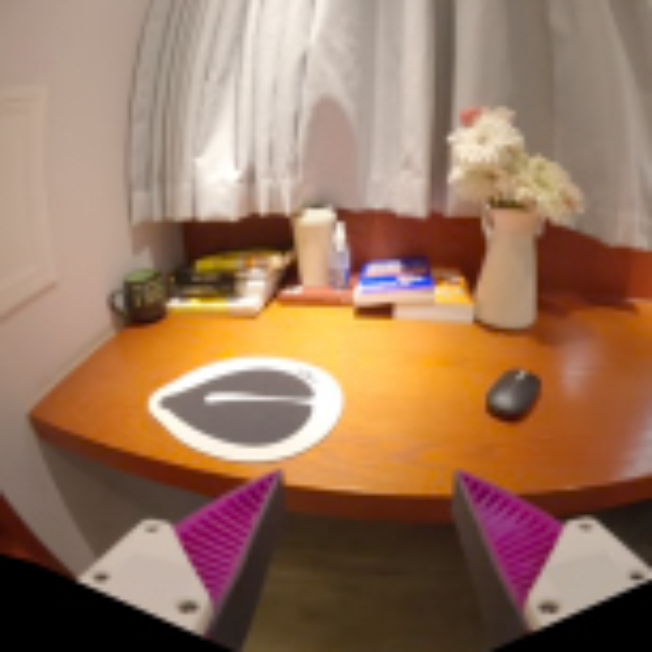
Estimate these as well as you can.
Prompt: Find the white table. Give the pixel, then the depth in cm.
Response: This image doesn't seem to have a white table in it.

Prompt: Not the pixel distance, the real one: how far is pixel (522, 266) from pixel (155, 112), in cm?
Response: 80.1 cm

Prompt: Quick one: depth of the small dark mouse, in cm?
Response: 41.1 cm

